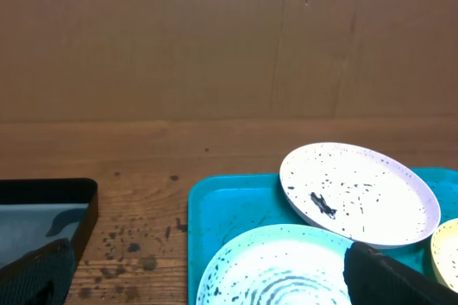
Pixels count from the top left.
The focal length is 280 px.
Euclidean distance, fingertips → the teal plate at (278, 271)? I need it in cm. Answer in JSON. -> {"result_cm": 20.7}
